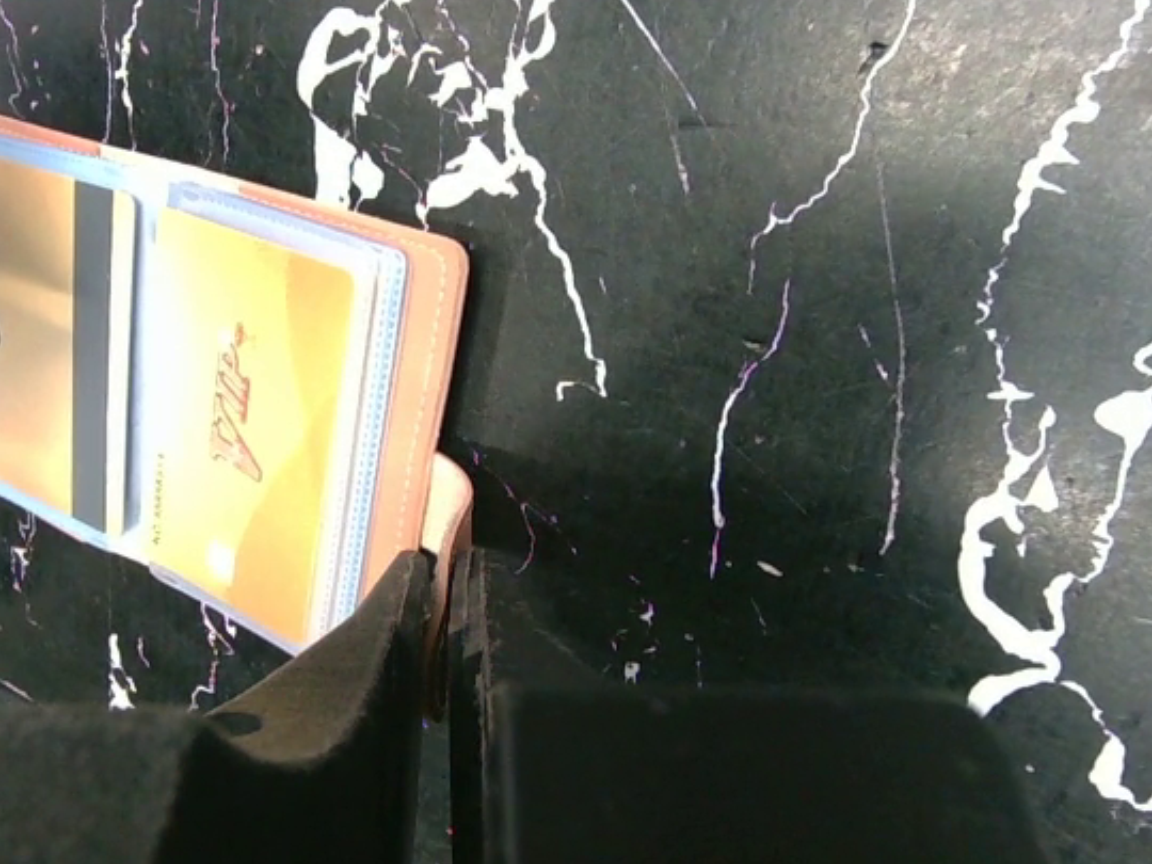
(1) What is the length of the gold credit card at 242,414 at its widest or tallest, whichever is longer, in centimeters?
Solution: about 8.4 centimetres
